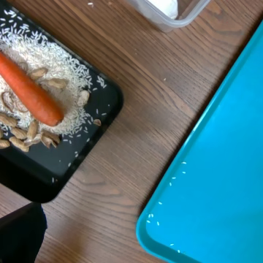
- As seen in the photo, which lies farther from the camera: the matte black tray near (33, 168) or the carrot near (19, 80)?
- The matte black tray.
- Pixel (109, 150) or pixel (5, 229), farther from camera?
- Pixel (109, 150).
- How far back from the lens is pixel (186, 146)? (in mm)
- 327 millimetres.
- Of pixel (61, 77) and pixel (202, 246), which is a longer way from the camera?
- Pixel (202, 246).
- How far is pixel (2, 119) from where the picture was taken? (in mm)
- 326 millimetres.
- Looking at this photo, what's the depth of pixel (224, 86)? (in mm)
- 308 millimetres.
